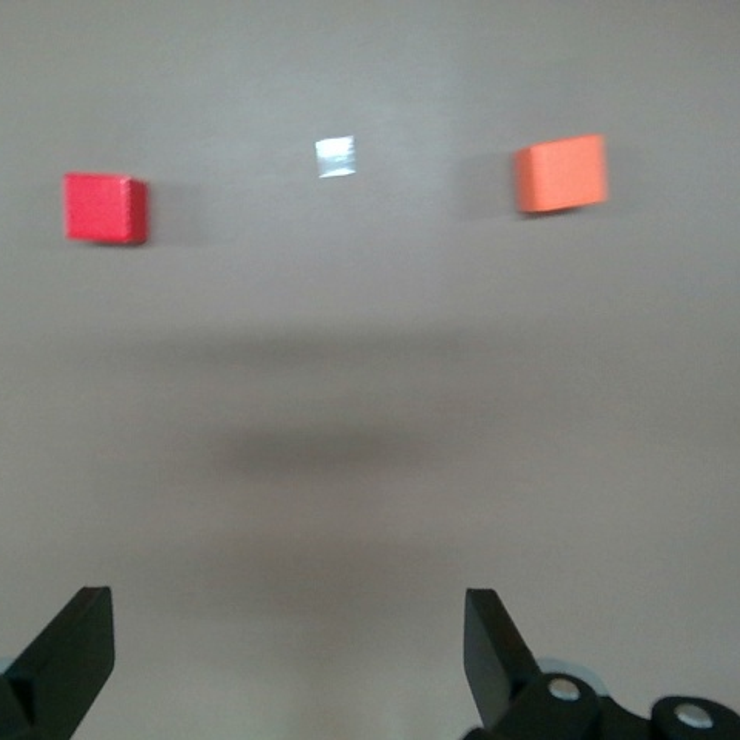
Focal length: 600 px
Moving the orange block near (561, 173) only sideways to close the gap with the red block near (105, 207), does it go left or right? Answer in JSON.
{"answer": "left"}

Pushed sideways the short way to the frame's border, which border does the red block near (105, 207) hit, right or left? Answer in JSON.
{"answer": "left"}

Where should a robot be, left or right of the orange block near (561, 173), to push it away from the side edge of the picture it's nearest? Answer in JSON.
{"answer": "right"}

